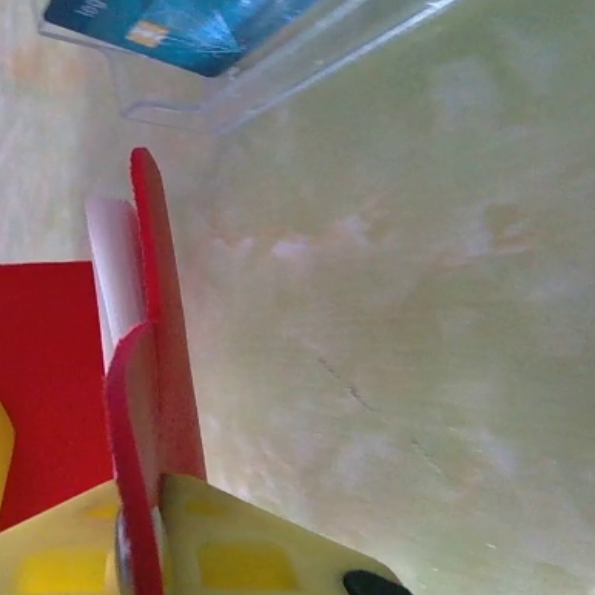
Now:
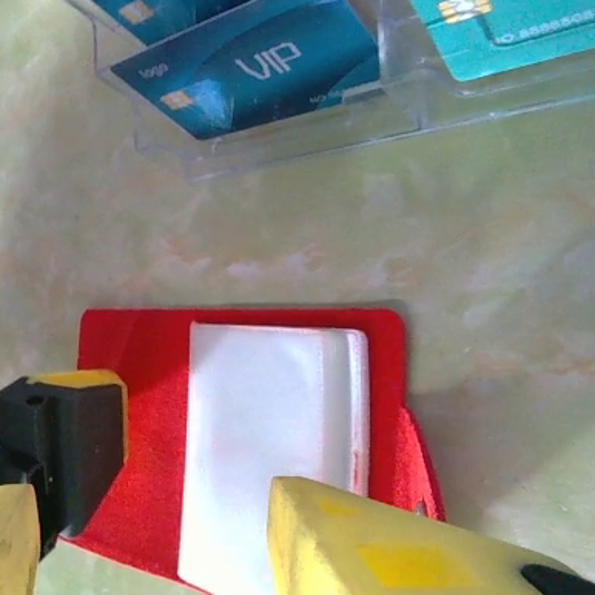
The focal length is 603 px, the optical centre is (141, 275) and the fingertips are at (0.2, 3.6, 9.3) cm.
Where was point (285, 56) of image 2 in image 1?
out of view
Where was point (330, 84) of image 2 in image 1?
out of view
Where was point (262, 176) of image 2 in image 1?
[293, 106]
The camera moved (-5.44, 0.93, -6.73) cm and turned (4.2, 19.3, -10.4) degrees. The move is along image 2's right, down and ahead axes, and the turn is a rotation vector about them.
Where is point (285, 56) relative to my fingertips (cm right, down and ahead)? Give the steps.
Match in image 1: out of view, so can't triangulate
Depth ≈ 18.7 cm
Right of the camera = (x − centre x) × depth ÷ focal length = (285 − 141) × 18.7 ÷ 603 = 4.5 cm
Down from the camera = (y − centre y) × depth ÷ focal length = (56 − 275) × 18.7 ÷ 603 = -6.8 cm
Offset = (right, down, depth) − fingertips = (4.5, -6.8, 18.7) − (0.2, 3.6, 9.3) = (4.3, -10.4, 9.4) cm
Between the fingers? no
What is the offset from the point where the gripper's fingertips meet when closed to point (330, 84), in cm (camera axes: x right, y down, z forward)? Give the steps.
Match in image 1: out of view, so can't triangulate
Depth ≈ 19.5 cm
Right of the camera = (x − centre x) × depth ÷ focal length = (330 − 141) × 19.5 ÷ 603 = 6.1 cm
Down from the camera = (y − centre y) × depth ÷ focal length = (84 − 275) × 19.5 ÷ 603 = -6.2 cm
Offset = (right, down, depth) − fingertips = (6.1, -6.2, 19.5) − (0.2, 3.6, 9.3) = (5.9, -9.8, 10.2) cm
Between the fingers? no
